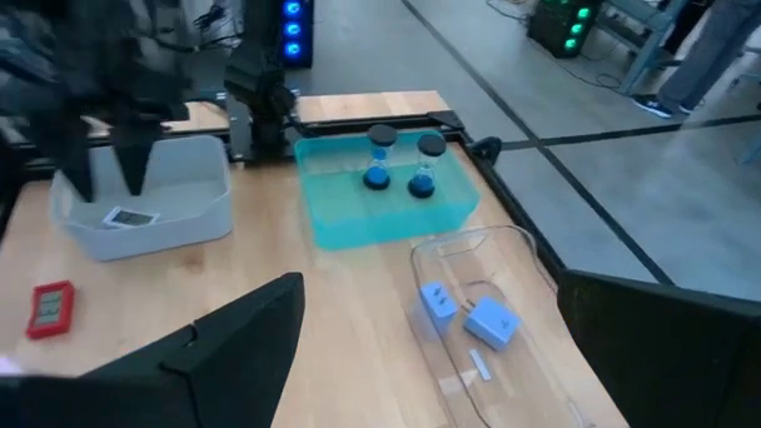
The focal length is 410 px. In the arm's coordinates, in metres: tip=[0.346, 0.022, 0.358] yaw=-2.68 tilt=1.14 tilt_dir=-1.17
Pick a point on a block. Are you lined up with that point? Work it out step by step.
Block: at (491, 322)
Where the gripper would land if lowered straight down: below the image
Offset right in the image ≈ 0.150 m
Offset up in the image ≈ 0.202 m
Image right, in the arm's axes = (cos(yaw), sin(yaw)) = (cos(-2.68), sin(-2.68)) = (-0.895, -0.445)
Image up, in the arm's axes = (-sin(yaw), cos(yaw)) = (0.445, -0.895)
Move = offset right × image right + offset up × image up = 0.150 × (-0.895, -0.445) + 0.202 × (0.445, -0.895) = (-0.044, -0.248) m
Goal = tip + move = (0.346, 0.022) + (-0.044, -0.248) = (0.302, -0.226) m
Length of the move = √((-0.044)² + (-0.248)²) = 0.252 m
Lined up (within 0.02 m)? 0.252 ≥ 0.02, so no
